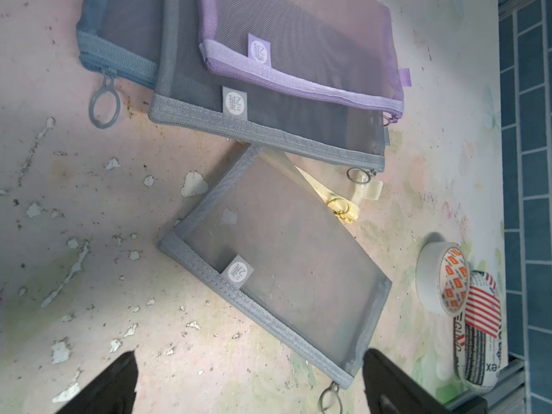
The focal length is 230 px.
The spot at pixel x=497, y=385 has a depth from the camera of 46.5 cm.
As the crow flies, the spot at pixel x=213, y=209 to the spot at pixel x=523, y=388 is 76.3 cm.
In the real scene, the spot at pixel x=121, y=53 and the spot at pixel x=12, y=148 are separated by 8.0 cm, point to point.
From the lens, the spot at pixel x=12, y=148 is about 11.5 cm away.
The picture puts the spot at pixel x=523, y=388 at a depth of 53.2 cm.
